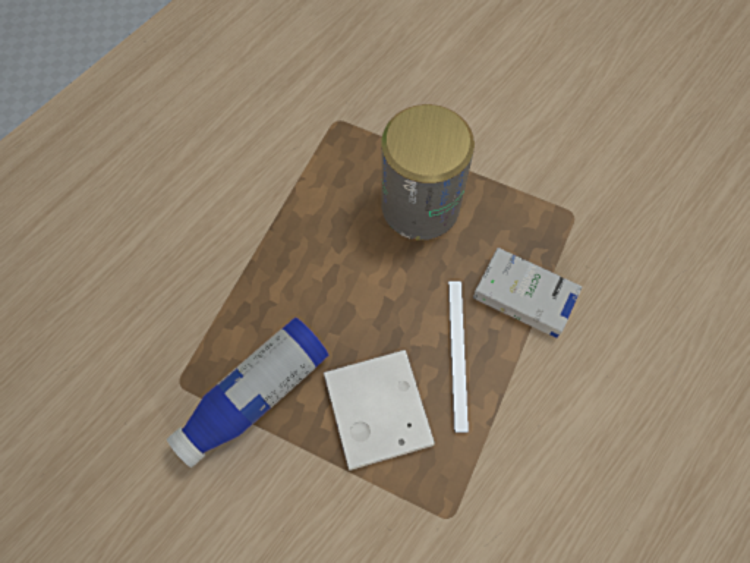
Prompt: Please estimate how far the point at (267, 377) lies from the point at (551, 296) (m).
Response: 0.249 m

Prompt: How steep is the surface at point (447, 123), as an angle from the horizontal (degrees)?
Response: 0 degrees

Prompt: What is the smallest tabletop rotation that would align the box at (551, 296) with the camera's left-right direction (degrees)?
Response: 28 degrees

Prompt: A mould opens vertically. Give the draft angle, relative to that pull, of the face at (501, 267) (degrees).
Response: 90 degrees

